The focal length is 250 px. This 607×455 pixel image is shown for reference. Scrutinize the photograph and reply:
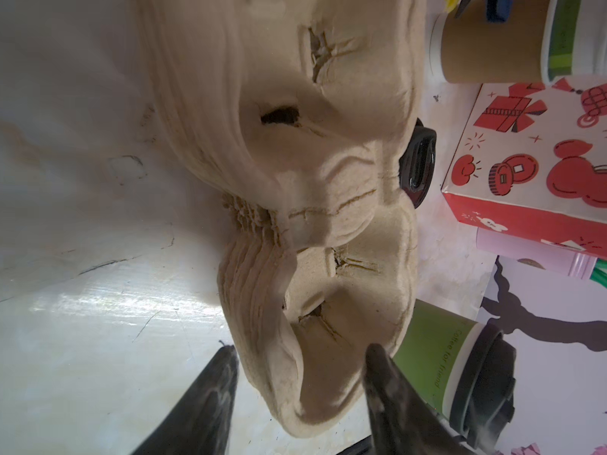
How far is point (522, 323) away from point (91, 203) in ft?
2.951

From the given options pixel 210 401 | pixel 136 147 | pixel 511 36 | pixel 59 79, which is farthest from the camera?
pixel 511 36

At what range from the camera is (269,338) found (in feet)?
0.289

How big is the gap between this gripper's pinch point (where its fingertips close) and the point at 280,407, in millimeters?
21

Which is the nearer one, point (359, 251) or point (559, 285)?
point (359, 251)

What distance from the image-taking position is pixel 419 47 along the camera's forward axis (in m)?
0.105

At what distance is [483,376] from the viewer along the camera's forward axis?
19.7 centimetres

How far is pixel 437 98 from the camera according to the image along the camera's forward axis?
28.1 cm

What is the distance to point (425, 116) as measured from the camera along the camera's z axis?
276 millimetres

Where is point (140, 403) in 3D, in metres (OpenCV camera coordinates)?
(-0.092, 0.092, 0.145)

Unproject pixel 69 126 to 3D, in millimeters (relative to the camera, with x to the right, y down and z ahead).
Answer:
(-92, -37, 97)

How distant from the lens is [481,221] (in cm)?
36.9

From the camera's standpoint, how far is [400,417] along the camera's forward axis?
0.066 m

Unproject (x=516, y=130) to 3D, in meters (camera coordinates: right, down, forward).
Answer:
(0.254, -0.108, 0.304)

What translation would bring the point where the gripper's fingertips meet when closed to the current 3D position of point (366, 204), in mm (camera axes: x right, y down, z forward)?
(29, -56, 10)

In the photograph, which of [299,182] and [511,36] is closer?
[299,182]

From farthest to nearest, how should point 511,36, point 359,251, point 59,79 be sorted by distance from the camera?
1. point 511,36
2. point 359,251
3. point 59,79

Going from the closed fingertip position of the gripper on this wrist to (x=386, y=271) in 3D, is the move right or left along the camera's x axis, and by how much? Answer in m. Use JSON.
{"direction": "right", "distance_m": 0.049}

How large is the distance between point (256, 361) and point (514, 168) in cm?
34.8

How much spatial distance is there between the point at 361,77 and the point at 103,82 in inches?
4.32

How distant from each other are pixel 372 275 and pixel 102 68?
157 millimetres

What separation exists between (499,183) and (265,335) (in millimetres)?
335

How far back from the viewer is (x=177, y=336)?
150 millimetres

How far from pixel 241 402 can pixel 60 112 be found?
0.656 feet

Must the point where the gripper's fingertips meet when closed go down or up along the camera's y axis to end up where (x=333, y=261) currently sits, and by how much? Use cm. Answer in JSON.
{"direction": "up", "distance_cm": 2.8}

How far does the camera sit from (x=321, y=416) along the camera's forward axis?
0.124 m

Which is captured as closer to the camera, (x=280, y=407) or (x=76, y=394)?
(x=280, y=407)
